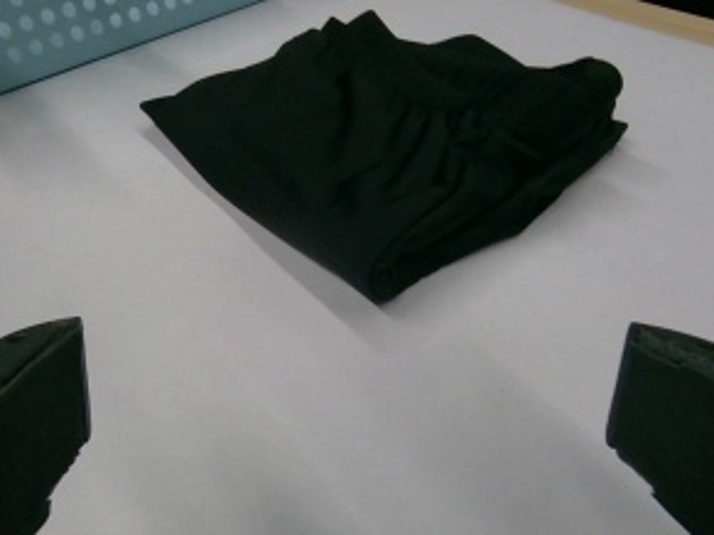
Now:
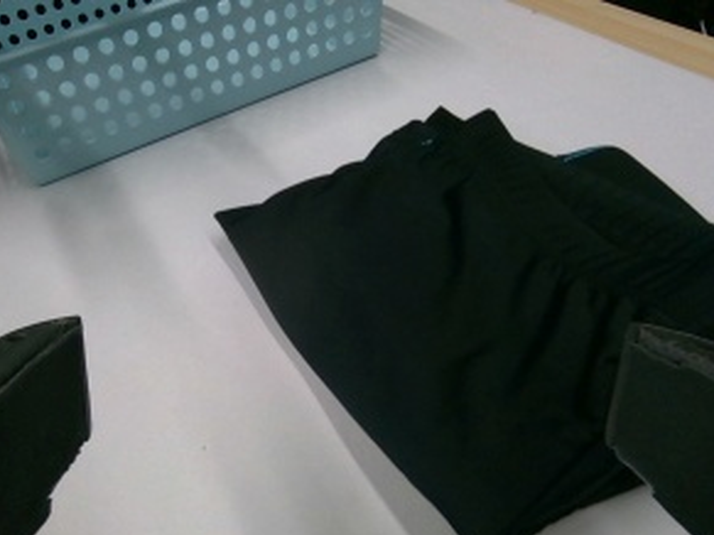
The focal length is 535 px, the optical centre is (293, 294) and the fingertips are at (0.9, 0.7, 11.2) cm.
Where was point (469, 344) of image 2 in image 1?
[359, 166]
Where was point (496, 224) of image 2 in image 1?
[379, 90]
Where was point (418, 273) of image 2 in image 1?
[317, 128]
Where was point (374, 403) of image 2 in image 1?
[281, 210]
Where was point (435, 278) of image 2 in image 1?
[331, 130]
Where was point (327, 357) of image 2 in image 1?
[243, 191]
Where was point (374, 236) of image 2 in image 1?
[279, 107]
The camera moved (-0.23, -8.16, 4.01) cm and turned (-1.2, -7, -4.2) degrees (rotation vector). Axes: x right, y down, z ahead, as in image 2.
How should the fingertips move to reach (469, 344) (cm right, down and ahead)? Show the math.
Match in image 1: (359, 166)
Lens distortion: small
With the camera's turn undone = (359, 166) rotated by (1.2, 7, 4.2) degrees = (437, 159)
Disparity in y = 159 − 344 = -185 px
Pixels from centre = 159 − 294 = -135 px
Depth = (focal length × move down − pixels from centre × move ahead) ÷ disparity = (535 × (-8.16) − (-135) × 4.01) ÷ (-185) = (-4365.6 − (-541.35)) ÷ (-185) = -3824.25 ÷ (-185) = 20.7 cm
Right of the camera = (x − centre x) × depth ÷ focal length = (469 − 293) × 20.7 ÷ 535 = 6.8 cm
Down from the camera = (y − centre y) × depth ÷ focal length = (344 − 294) × 20.7 ÷ 535 = 1.9 cm
Offset = (right, down, depth) − fingertips = (6.8, 1.9, 20.7) − (0.9, 0.7, 11.2) = (5.9, 1.2, 9.5) cm
If I closed now, would that point be between the fingertips? no
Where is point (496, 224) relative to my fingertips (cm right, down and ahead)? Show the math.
Match in image 1: (379, 90)
Lens distortion: small
With the camera's turn undone = (379, 90) rotated by (1.2, 7, 4.2) degrees = (465, 80)
Disparity in y = 80 − 224 = -144 px
Pixels from centre = 80 − 294 = -214 px
Depth = (focal length × move down − pixels from centre × move ahead) ÷ disparity = (535 × (-8.16) − (-214) × 4.01) ÷ (-144) = (-4365.6 − (-858.14)) ÷ (-144) = -3507.46 ÷ (-144) = 24.4 cm
Right of the camera = (x − centre x) × depth ÷ focal length = (496 − 293) × 24.4 ÷ 535 = 9.3 cm
Down from the camera = (y − centre y) × depth ÷ focal length = (224 − 294) × 24.4 ÷ 535 = -3.2 cm
Offset = (right, down, depth) − fingertips = (9.3, -3.2, 24.4) − (0.9, 0.7, 11.2) = (8.4, -3.9, 13.2) cm
If I closed now, would that point be between the fingertips? no
